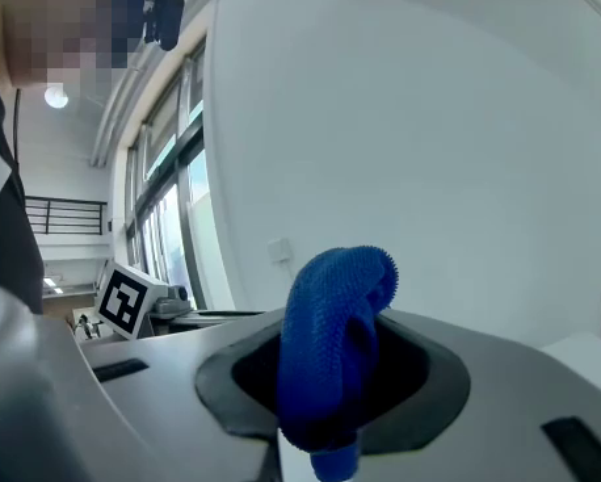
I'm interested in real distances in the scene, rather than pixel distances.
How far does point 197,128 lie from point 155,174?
111.4cm

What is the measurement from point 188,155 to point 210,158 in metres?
1.124

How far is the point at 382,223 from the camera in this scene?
0.580 metres

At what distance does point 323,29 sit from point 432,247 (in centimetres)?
106.4

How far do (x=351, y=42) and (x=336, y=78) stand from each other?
0.193 meters

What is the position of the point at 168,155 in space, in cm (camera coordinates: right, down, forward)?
(-154.5, -91.1, 200.5)

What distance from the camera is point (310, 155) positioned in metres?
0.705

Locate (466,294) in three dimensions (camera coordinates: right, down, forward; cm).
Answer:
(47.0, 17.5, 45.4)

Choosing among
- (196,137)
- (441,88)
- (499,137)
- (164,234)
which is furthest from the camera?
(164,234)

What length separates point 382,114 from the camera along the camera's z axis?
540 mm

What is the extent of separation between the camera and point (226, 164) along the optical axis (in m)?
0.987

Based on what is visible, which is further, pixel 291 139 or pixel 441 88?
pixel 291 139

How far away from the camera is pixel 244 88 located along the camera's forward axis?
2.984ft

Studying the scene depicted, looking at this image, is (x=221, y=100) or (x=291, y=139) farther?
(x=221, y=100)

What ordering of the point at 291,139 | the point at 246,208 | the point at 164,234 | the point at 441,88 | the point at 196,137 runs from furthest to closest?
the point at 164,234 → the point at 196,137 → the point at 246,208 → the point at 291,139 → the point at 441,88

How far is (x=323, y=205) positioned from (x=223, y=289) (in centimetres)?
127.6

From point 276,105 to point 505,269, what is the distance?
107.4 centimetres

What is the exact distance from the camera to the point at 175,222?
2057 mm

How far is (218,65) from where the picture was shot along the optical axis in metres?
1.083

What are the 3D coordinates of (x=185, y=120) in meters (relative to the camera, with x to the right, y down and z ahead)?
(-1.418, -1.357, 1.995)

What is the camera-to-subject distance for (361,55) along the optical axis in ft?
1.798

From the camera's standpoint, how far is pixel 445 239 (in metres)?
0.478

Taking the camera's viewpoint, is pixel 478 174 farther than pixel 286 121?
No
